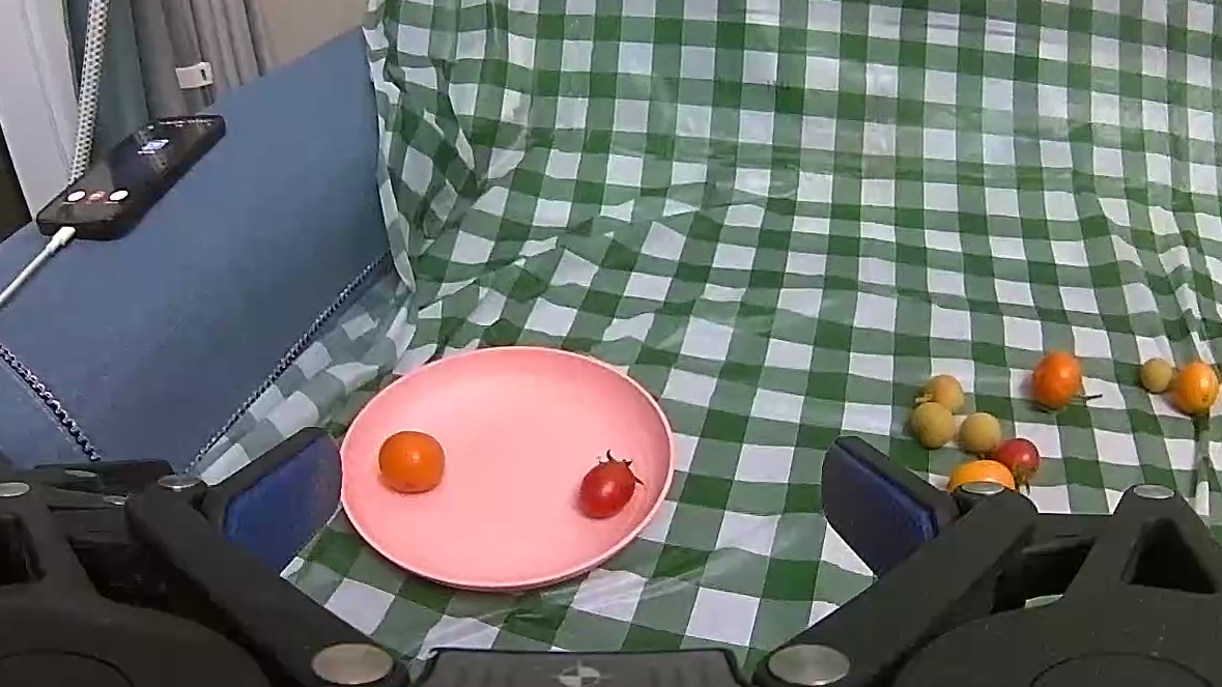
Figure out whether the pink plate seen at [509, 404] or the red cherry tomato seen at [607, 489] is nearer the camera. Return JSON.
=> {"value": "red cherry tomato"}
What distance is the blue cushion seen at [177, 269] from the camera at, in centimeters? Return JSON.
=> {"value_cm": 42.3}
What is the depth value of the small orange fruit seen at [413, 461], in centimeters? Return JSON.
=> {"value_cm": 42.8}
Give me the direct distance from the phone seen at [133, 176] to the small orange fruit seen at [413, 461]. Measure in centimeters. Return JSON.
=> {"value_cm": 26.3}
